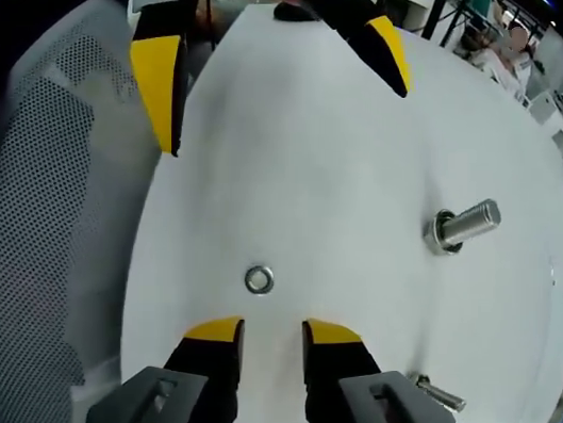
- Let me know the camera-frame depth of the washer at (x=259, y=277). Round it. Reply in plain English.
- The z-distance from the camera to the washer at (x=259, y=277) is 15 centimeters.
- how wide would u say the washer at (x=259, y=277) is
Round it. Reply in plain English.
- To fit around the washer at (x=259, y=277), the fingers should spread 2 centimeters.
